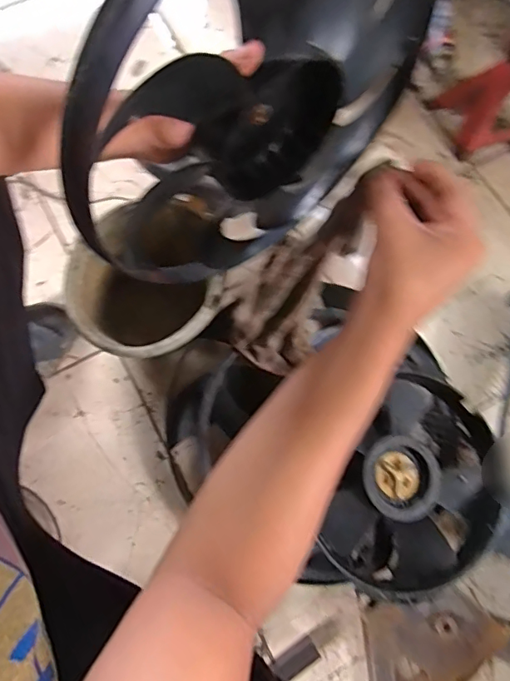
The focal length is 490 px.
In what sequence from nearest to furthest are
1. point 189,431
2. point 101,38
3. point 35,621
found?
point 101,38 → point 35,621 → point 189,431

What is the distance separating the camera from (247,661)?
0.340m

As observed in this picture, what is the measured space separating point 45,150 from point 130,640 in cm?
37.2

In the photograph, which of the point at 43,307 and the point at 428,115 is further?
the point at 428,115

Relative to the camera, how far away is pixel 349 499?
70.6 cm

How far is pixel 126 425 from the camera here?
800 millimetres

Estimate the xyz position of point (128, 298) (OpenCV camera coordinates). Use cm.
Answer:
(-24.5, -8.2, 92.4)

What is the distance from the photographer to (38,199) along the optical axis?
0.892 meters

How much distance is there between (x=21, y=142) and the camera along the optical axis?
0.367 metres

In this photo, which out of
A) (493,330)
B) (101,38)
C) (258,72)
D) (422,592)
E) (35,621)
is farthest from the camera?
(493,330)

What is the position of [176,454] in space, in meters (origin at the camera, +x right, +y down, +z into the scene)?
(-0.129, 0.185, 0.796)

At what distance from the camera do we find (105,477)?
2.539ft

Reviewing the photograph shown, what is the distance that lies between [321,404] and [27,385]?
0.333 m

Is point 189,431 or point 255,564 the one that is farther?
point 189,431

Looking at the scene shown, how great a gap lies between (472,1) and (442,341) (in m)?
0.775

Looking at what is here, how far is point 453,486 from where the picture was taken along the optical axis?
0.755 meters

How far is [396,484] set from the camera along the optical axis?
0.715 metres

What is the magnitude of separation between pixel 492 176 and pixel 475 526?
674 millimetres

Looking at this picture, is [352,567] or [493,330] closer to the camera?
[352,567]

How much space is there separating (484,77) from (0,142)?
88.2 cm

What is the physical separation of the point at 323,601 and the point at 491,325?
546 mm

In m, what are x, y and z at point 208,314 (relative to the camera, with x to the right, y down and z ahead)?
(-0.067, -0.038, 0.686)

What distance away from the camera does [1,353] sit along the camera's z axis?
1.642ft
